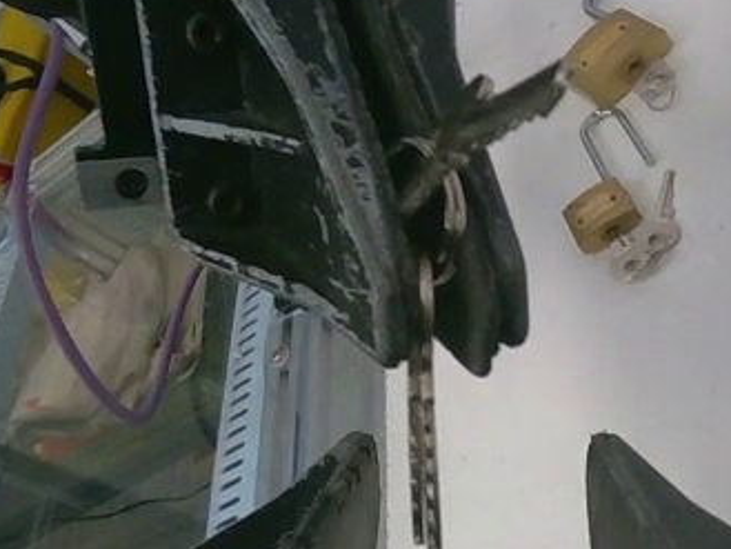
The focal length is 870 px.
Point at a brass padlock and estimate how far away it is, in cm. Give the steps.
Position in the image: (614, 61)
Edges: (581, 37), (669, 37)
Size in the image = 669 - 581 = 88 px
Physical size: about 4.5 cm
Distance = focal length * physical size / size in the image = 870 * 4.5 / 88 = 44.5 cm
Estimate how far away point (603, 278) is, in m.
0.383
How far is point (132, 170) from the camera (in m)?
0.168
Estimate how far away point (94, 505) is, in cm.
82.9
